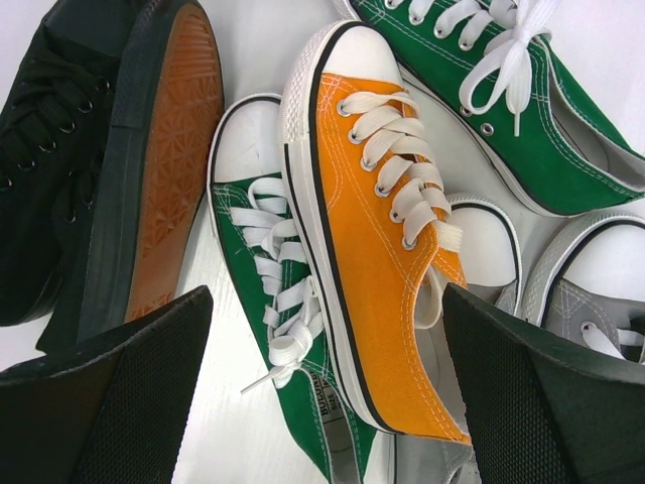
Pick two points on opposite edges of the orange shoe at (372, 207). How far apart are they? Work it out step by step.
Actual size ~ 22.9 cm
Edge pixels: (325, 29), (433, 436)
Size in pixels = sqrt((433 - 325)**2 + (436 - 29)**2) = 421 px
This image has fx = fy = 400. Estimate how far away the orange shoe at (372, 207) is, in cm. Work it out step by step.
Depth = focal length * actual size / size in pixels = 400 * 22.9 / 421 = 21.8 cm
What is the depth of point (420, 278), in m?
0.195
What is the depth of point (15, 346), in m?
0.299
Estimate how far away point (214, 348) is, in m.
0.298
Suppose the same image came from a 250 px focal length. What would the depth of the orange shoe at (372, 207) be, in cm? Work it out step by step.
Depth = focal length * actual size / size in pixels = 250 * 22.9 / 421 = 13.6 cm
